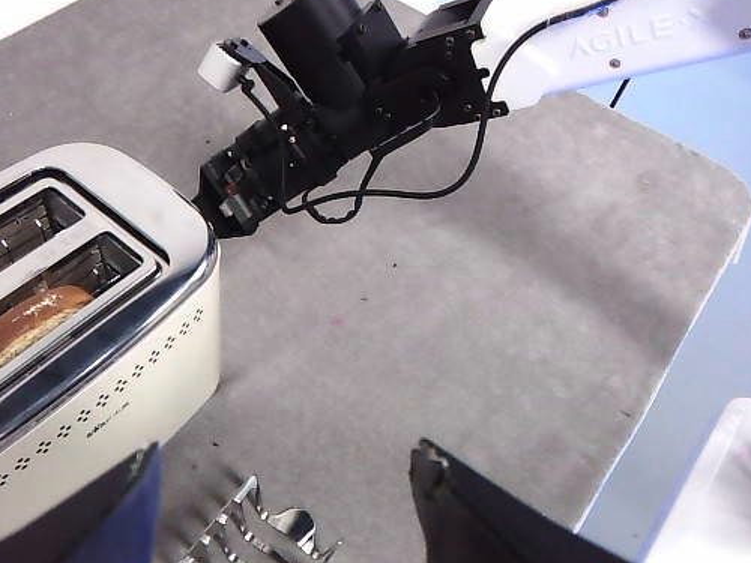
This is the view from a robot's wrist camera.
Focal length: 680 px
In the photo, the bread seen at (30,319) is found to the left of the gripper.
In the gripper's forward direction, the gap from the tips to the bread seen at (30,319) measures 251mm.
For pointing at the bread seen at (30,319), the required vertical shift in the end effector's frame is down.
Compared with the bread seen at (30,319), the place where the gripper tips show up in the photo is lower.
